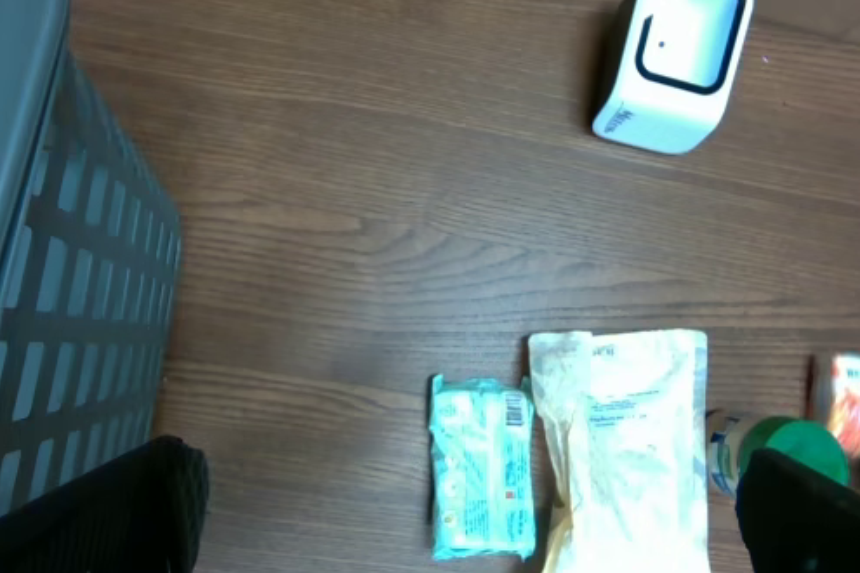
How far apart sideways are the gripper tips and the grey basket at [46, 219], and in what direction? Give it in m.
0.14 left
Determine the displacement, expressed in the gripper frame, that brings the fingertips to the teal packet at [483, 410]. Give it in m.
0.01 right, then 0.19 down, then 0.25 forward
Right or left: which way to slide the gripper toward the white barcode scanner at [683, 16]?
right
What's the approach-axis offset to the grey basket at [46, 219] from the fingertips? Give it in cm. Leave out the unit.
10
